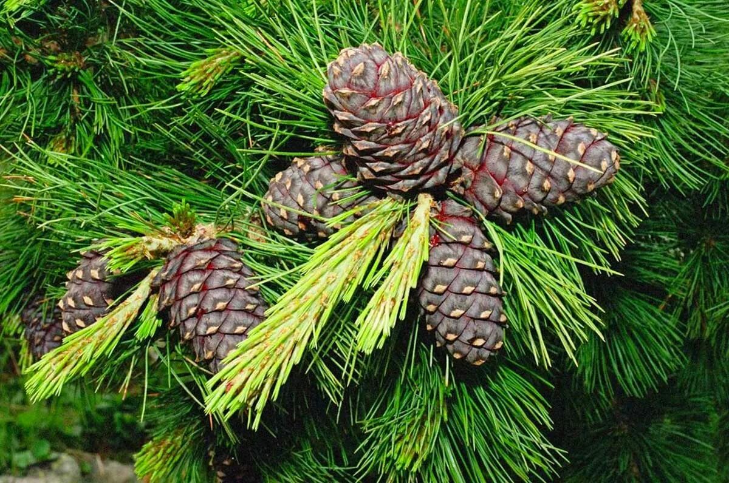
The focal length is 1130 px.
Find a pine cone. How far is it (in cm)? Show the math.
Pixel: (532, 168)
Opposite edges: (460, 180), (616, 152)
Span in pixels = sqrt((616 - 460)**2 + (180 - 152)**2) = 158 px
Physical span ~ 7.0 cm
Depth = focal length * physical span / span in pixels = 1130 * 7.0 / 158 = 50.1 cm
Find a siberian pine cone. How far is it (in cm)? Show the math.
Pixel: (462, 287)
Opposite edges: (448, 199), (474, 364)
Span in pixels = sqrt((474 - 448)**2 + (364 - 199)**2) = 167 px
Physical span ~ 7.3 cm
Depth = focal length * physical span / span in pixels = 1130 * 7.3 / 167 = 49.4 cm
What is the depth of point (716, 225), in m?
0.684
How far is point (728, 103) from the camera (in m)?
0.615
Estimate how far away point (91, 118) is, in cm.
62.4
